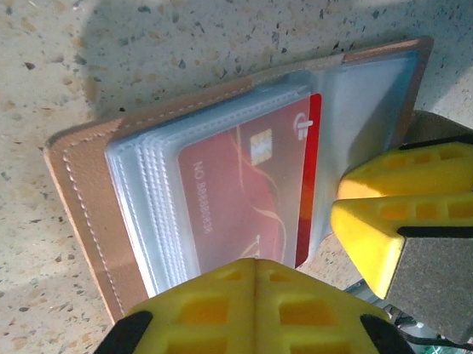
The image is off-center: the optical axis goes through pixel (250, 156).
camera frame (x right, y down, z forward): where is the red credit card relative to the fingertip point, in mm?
[-3, -29, 11]
